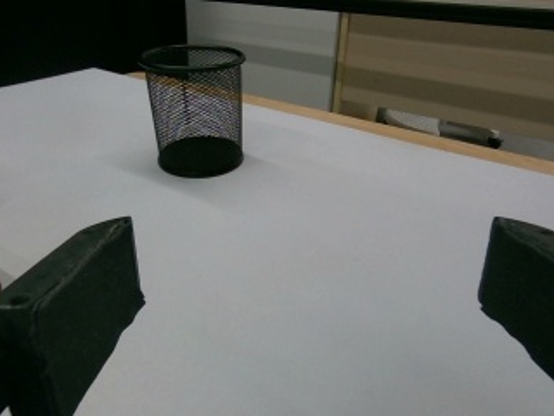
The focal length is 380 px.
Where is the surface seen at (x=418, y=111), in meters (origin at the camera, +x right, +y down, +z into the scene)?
(0.536, -0.366, 1.431)

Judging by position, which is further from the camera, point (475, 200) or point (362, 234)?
point (475, 200)

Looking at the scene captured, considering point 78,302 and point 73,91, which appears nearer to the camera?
point 78,302

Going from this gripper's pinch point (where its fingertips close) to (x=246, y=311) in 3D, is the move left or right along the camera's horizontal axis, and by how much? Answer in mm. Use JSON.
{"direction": "left", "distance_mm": 25}

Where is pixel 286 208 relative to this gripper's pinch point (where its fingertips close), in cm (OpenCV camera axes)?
(-0.1, -0.6, 19.1)

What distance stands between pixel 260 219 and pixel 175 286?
0.089 metres

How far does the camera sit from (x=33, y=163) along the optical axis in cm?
35.5

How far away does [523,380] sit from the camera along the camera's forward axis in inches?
7.09

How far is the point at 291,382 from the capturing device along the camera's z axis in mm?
176

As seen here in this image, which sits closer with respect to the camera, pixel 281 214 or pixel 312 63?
pixel 281 214

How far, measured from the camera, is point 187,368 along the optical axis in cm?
18.0

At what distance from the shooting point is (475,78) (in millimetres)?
1268

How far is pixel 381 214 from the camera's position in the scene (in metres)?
0.300

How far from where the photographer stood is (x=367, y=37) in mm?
1388

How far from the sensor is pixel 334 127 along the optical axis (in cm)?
45.6

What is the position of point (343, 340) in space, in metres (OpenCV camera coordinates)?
(0.035, 0.069, 0.197)

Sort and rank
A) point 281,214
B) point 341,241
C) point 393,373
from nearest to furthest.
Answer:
point 393,373 < point 341,241 < point 281,214

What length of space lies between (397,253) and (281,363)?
0.118 metres

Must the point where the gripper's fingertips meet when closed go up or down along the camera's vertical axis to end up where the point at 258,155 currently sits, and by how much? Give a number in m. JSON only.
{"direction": "up", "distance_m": 0.060}

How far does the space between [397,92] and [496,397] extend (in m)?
1.417

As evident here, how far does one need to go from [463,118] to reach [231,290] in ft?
4.530

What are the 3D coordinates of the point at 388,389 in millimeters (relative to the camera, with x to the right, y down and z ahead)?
(52, 84, 175)

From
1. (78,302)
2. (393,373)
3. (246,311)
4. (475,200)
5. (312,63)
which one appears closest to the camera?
(78,302)

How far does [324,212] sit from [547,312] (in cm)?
22.7

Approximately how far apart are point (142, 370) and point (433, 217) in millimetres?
233

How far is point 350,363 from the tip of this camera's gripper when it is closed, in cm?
10.5

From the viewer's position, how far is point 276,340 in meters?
0.195
